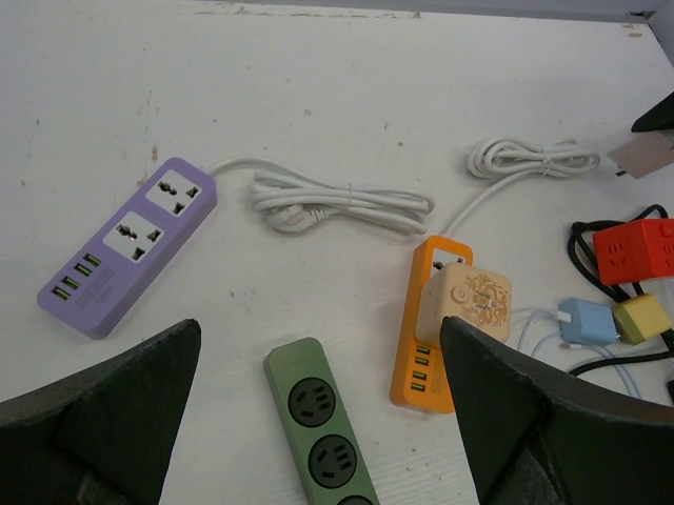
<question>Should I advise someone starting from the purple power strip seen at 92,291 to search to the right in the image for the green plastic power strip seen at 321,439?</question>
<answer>yes</answer>
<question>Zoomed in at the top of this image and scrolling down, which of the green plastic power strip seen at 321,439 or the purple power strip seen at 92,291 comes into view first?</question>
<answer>the purple power strip</answer>
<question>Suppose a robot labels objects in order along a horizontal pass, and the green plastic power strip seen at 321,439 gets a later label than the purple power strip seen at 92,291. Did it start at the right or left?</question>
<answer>left</answer>
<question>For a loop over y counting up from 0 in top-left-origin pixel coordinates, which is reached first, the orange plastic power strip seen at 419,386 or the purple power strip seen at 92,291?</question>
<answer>the purple power strip</answer>
